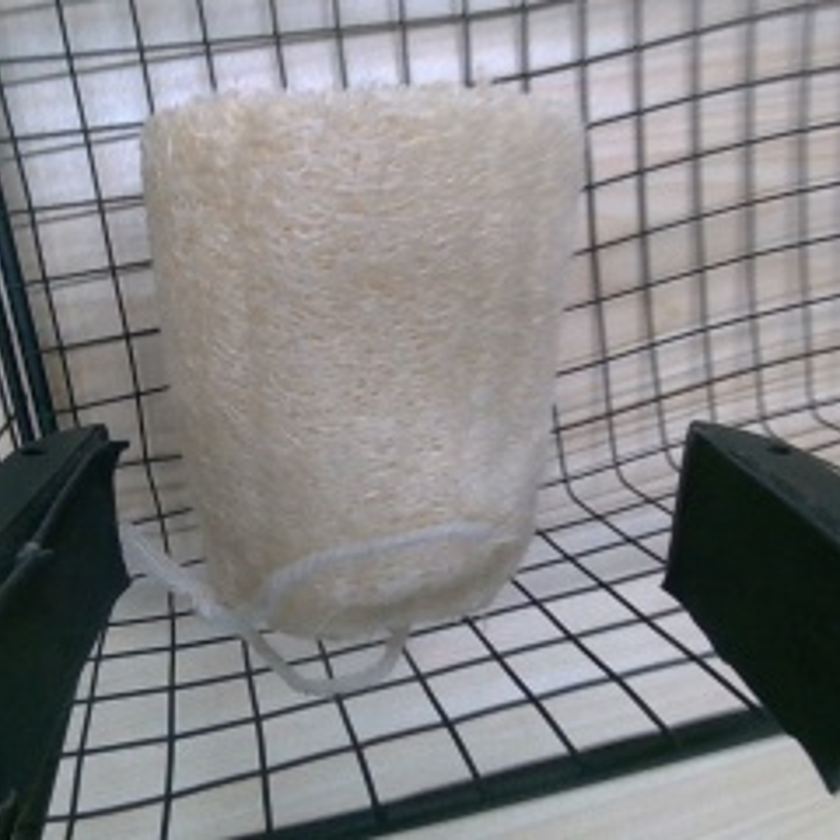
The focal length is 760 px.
Can you estimate how wide the loofah actually is in m? Return JSON. -> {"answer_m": 0.056}
i need the depth for the loofah
Answer in m. Return JSON. -> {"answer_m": 0.094}
